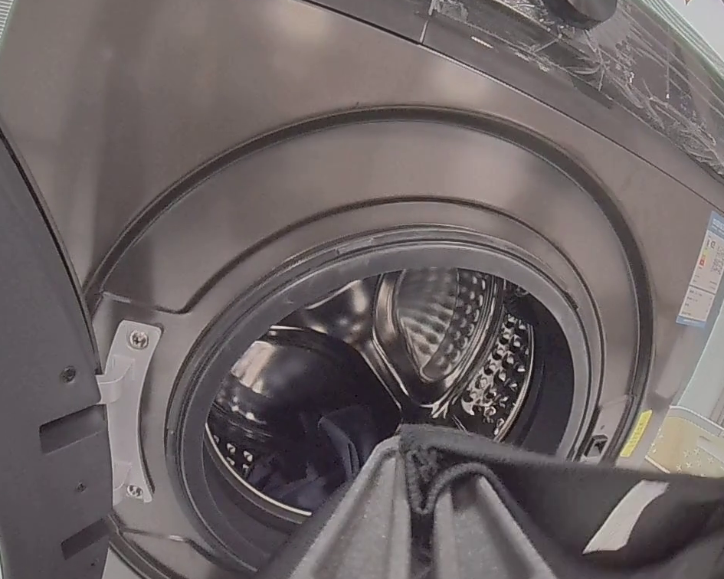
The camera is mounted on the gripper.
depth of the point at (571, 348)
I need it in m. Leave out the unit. 0.274
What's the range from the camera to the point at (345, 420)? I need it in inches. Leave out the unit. 19.4
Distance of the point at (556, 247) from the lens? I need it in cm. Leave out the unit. 25.3
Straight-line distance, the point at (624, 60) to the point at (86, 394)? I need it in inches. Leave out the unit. 14.0
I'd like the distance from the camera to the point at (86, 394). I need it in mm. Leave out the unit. 160
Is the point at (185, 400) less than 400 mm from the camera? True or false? True
